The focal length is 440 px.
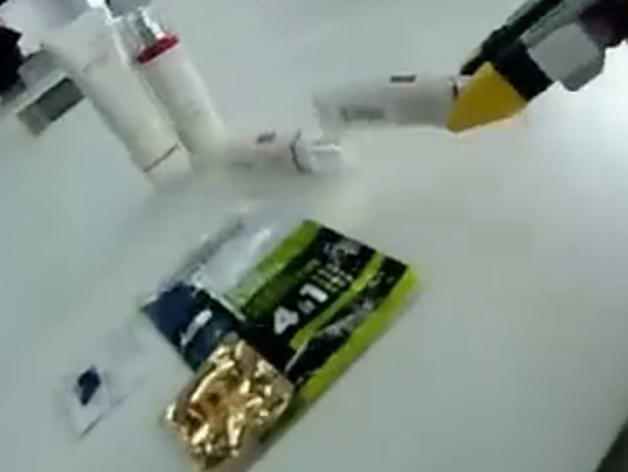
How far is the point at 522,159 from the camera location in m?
0.281

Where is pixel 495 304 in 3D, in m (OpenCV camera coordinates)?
(0.090, 0.031, 0.204)

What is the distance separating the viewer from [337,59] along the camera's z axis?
1.702 ft

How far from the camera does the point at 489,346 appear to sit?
0.617ft

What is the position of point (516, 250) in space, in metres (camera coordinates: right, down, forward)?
(0.111, 0.004, 0.224)

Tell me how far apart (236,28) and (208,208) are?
70.2cm

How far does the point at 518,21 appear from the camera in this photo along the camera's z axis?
0.209 metres

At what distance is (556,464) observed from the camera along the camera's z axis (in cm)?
13.9

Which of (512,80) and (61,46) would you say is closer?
(512,80)

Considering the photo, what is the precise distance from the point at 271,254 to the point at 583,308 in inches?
7.20

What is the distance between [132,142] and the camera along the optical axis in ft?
1.156

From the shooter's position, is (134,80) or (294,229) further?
(134,80)

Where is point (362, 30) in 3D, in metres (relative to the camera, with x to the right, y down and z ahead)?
(0.068, -0.307, 0.597)

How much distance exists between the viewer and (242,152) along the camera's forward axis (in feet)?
1.219

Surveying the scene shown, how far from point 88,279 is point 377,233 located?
9.57 inches

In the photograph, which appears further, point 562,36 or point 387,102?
point 387,102

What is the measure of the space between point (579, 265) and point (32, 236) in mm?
551

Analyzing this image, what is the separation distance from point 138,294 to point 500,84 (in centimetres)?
26.6

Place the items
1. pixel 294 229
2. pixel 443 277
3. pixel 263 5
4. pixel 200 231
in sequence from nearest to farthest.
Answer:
pixel 443 277, pixel 294 229, pixel 200 231, pixel 263 5

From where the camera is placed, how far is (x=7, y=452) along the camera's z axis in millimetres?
229

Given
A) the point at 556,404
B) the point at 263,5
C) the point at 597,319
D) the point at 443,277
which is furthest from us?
the point at 263,5

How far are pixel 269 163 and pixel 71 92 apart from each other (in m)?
3.028

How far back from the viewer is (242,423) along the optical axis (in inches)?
7.51
